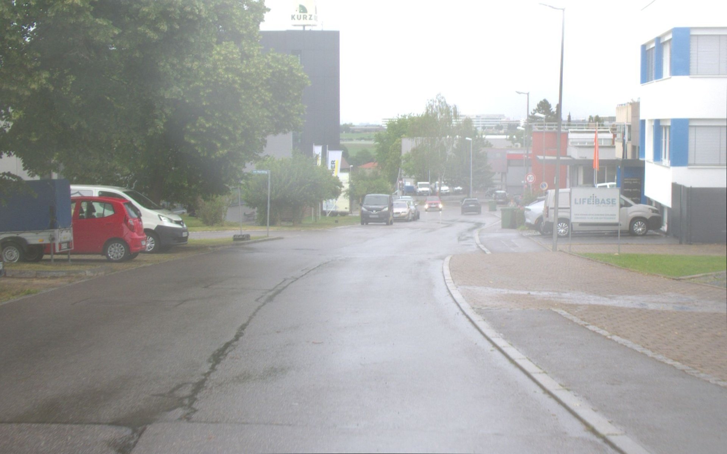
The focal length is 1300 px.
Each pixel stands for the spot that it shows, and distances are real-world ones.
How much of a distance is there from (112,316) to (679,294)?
30.8 feet

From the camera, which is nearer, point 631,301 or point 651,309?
point 651,309

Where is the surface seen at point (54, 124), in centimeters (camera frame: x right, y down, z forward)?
(-604, -191, 2555)

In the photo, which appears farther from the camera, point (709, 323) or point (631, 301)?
point (631, 301)

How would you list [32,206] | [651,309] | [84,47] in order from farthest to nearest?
1. [32,206]
2. [84,47]
3. [651,309]

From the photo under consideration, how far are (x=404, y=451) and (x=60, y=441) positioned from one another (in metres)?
2.23

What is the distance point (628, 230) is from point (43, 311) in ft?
108

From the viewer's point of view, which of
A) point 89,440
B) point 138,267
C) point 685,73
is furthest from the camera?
point 685,73

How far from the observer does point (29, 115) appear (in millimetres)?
25545

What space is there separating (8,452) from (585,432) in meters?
3.91

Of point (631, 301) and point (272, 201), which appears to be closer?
point (631, 301)

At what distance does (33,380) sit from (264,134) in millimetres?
26395

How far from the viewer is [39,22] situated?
23.5m

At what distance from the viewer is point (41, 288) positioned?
22.0 meters

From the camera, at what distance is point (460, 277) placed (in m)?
27.4

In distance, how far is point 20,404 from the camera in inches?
384

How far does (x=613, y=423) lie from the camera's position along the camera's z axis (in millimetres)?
9236

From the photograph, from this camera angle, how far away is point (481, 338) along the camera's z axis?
15.1 m

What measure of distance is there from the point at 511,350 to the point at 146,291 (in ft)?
31.2

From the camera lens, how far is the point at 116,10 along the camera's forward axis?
84.2 feet

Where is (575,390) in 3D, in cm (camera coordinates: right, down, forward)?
(180, 141, 1093)

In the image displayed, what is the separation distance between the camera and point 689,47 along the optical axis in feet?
150

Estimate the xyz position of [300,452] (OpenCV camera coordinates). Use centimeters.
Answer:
(-37, 142, 803)
